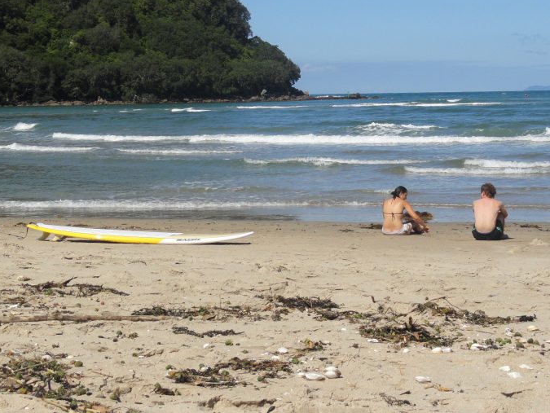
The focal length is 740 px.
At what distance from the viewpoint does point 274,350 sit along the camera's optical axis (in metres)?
4.74

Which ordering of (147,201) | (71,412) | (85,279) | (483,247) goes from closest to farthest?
(71,412)
(85,279)
(483,247)
(147,201)

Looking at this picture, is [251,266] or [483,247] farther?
[483,247]

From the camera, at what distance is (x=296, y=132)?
36.0 metres

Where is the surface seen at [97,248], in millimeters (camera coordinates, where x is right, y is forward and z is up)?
(-2189, 9027, -512)

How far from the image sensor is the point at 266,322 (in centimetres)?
543

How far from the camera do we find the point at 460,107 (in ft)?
185

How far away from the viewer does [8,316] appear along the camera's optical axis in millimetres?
5279

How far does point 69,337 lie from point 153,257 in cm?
358

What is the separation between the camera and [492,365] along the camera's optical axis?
4553 mm

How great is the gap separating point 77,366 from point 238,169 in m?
16.1

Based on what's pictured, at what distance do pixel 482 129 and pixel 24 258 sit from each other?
92.7ft

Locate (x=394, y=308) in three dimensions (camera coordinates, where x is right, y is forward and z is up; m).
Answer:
(0.95, 5.95, -0.81)

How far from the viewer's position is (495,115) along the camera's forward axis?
44339 mm

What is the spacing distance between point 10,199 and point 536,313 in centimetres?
1191

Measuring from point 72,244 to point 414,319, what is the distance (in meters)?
5.25

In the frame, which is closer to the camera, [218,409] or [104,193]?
[218,409]

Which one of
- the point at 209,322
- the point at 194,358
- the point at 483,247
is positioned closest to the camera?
the point at 194,358

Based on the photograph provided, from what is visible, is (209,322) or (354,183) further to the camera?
(354,183)

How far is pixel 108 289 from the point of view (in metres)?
6.36

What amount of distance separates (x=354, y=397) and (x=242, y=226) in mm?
7941

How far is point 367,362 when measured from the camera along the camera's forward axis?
4.54m

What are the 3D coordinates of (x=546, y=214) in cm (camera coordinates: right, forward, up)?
(466, 1290, -13)
